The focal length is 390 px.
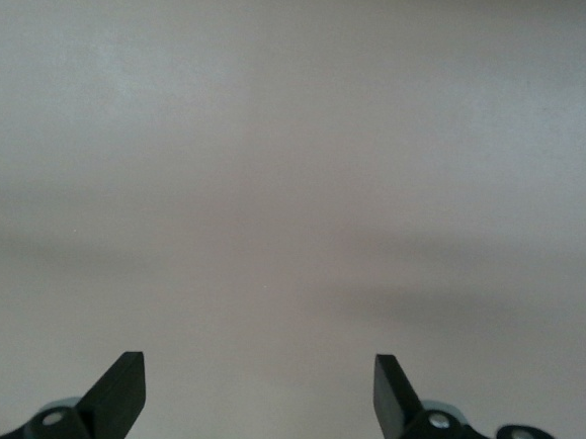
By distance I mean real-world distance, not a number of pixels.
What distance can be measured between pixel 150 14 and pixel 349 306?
1.549ft

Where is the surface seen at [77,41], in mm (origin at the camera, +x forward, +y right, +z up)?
(495, -277, 228)

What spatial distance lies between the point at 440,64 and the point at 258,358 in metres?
0.480

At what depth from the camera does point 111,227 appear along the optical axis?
1.780ft

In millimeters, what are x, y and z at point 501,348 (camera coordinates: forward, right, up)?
(578, 309, -191)

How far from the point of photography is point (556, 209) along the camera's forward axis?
1.765 feet

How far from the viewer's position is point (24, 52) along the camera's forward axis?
49.8 cm

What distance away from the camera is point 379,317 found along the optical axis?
1.866 ft

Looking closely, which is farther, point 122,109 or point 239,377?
point 239,377

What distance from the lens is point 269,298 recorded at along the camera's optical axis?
564mm

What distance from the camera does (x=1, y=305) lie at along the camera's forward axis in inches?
22.24

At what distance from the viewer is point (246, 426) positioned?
1.986 ft

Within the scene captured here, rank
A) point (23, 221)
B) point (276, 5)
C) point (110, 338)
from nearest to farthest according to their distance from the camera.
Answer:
point (276, 5) < point (23, 221) < point (110, 338)

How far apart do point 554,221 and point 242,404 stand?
1.721ft

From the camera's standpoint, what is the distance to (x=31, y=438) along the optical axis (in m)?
0.098

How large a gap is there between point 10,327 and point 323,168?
51.6 centimetres

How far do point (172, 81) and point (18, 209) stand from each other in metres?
0.283

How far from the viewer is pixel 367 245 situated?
54.8 cm

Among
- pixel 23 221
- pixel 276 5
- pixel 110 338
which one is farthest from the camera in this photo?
pixel 110 338

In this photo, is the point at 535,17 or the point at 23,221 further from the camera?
the point at 23,221

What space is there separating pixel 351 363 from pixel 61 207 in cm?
47.3

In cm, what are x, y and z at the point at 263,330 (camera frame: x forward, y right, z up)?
(57.3, -4.3, -16.2)
